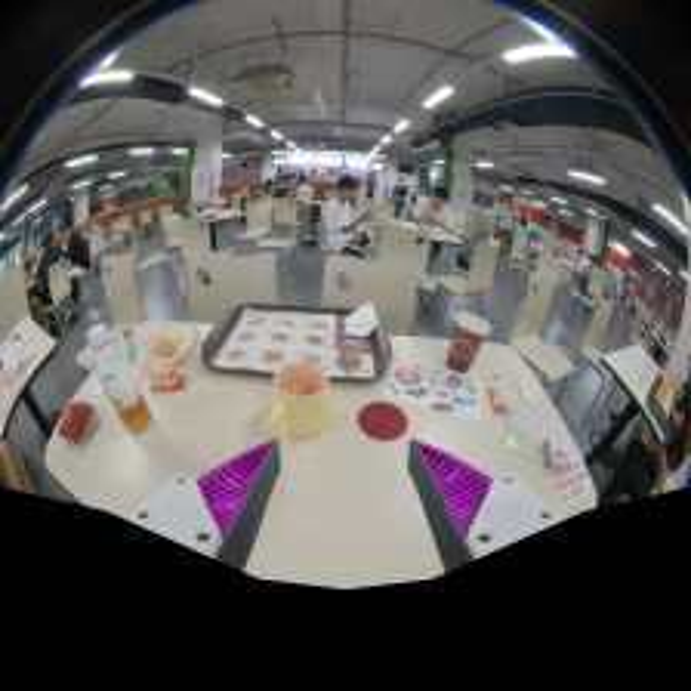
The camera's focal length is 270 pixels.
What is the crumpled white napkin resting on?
The serving tray

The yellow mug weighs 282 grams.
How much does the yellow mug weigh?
282 grams

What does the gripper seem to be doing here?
It seems to be reaching toward the yellow mug and the red disc on the table, perhaps to put the mug on the disc.

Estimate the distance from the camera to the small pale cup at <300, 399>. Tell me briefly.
Its depth is about 14.9in.

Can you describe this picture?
A two-fingered gripper with purple pads is over a dining table holding a mug, a tray, a paper cup and a bottle, in a large cafeteria with people seated in the background.

